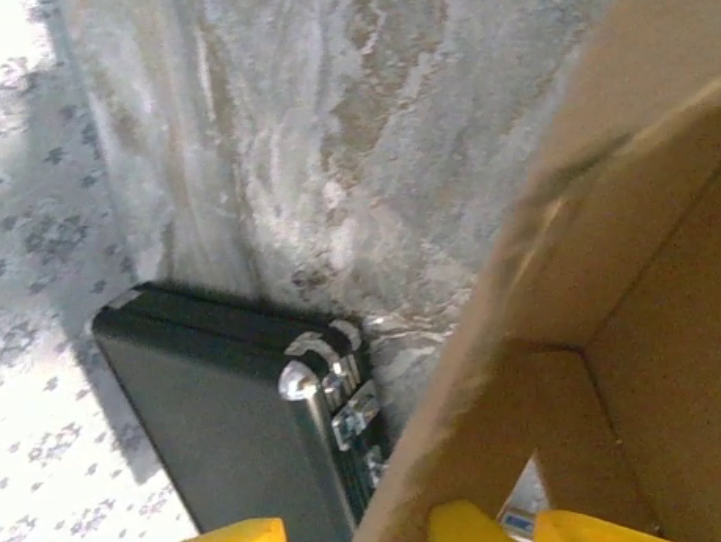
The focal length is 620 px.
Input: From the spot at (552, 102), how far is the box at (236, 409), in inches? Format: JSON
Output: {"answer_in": 10.1}
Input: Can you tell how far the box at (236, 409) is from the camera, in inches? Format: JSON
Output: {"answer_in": 14.9}
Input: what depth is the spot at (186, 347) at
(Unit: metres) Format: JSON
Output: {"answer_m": 0.386}
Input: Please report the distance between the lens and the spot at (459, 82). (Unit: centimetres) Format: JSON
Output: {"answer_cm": 25.9}
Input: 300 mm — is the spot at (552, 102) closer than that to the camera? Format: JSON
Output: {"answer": true}
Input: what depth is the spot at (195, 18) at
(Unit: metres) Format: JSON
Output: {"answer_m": 0.326}
